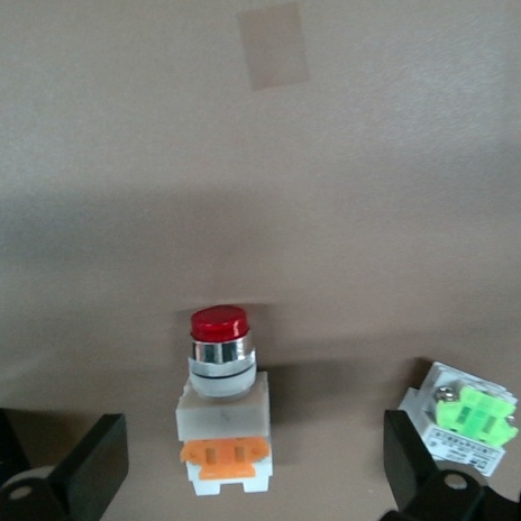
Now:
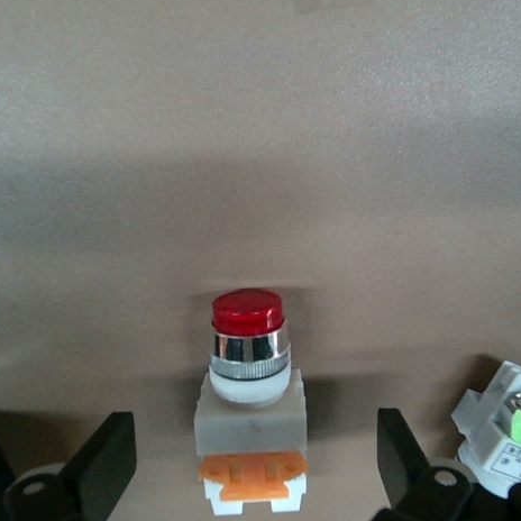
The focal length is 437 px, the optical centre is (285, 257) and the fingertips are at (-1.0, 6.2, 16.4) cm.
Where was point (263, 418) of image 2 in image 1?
[232, 409]
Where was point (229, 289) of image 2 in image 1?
[205, 305]
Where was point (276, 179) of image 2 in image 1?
[242, 216]
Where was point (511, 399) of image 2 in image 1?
[437, 392]
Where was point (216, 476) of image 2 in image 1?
[195, 459]
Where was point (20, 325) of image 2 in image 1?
[37, 338]
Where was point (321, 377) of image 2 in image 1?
[285, 377]
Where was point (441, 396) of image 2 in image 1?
[387, 394]
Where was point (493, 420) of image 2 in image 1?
[424, 411]
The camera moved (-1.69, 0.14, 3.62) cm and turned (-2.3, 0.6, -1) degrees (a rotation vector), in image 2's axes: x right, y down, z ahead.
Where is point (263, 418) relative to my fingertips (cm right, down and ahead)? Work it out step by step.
Match in image 1: (232, 409)
Lens distortion: small
With the camera's turn undone = (232, 409) rotated by (2.3, -0.6, 1) degrees = (226, 389)
Parallax in x = 226 - 263 = -37 px
Pixels from centre = 226 - 285 = -59 px
Depth = (focal length · move right - pixels from centre · move ahead) / parallax = (437 · (-1.69) - (-59) · 3.62) / (-37) = (-738.53 - (-213.58)) / (-37) = -524.95 / (-37) = 14.2 cm
Right of the camera = (x - centre x) · depth / focal length = (263 - 285) · 14.2 / 437 = -0.7 cm
Down from the camera = (y - centre y) · depth / focal length = (418 - 257) · 14.2 / 437 = 5.2 cm
Offset = (right, down, depth) - fingertips = (-0.7, 5.2, 14.2) - (-1.0, 6.2, 16.4) = (0.3, -1.0, -2.2) cm
Between the fingers? maybe
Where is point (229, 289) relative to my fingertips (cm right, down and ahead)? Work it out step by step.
Match in image 1: (205, 305)
Lens distortion: small
With the camera's turn undone = (205, 305) rotated by (2.3, -0.6, 1) degrees = (200, 286)
Parallax in x = 200 - 229 = -29 px
Pixels from centre = 200 - 285 = -85 px
Depth = (focal length · move right - pixels from centre · move ahead) / parallax = (437 · (-1.69) - (-85) · 3.62) / (-29) = (-738.53 - (-307.7)) / (-29) = -430.83 / (-29) = 14.9 cm
Right of the camera = (x - centre x) · depth / focal length = (229 - 285) · 14.9 / 437 = -1.9 cm
Down from the camera = (y - centre y) · depth / focal length = (289 - 257) · 14.9 / 437 = 1.1 cm
Offset = (right, down, depth) - fingertips = (-1.9, 1.1, 14.9) - (-1.0, 6.2, 16.4) = (-0.9, -5.1, -1.5) cm
Between the fingers? no
